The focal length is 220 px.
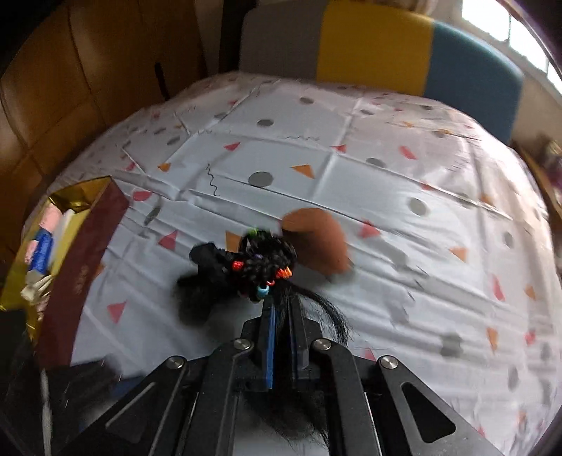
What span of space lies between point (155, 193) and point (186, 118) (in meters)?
0.256

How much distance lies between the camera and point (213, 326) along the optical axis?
16.6 centimetres

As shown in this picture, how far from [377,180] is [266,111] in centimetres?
26.7

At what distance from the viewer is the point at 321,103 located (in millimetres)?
387

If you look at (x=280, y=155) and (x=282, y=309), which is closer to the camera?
(x=282, y=309)

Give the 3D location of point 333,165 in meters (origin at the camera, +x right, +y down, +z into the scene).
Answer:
(0.072, -0.107, 0.271)

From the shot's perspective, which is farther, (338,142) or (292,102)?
(292,102)

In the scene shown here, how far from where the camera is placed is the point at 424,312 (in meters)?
0.162

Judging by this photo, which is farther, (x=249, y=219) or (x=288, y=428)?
(x=249, y=219)

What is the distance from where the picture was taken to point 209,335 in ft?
0.530

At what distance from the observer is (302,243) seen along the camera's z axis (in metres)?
0.165

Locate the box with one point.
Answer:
[81, 253]

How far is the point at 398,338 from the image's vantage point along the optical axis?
15.4 centimetres

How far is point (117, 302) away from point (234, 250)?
14.1cm

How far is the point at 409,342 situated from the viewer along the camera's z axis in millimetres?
150

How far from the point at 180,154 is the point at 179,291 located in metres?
0.238

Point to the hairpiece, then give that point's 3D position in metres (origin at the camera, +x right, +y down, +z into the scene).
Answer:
(267, 263), at (-0.007, 0.011, 0.133)

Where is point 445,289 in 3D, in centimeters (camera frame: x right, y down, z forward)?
(17.0, 4.6, 17.0)

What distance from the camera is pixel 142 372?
0.139 m
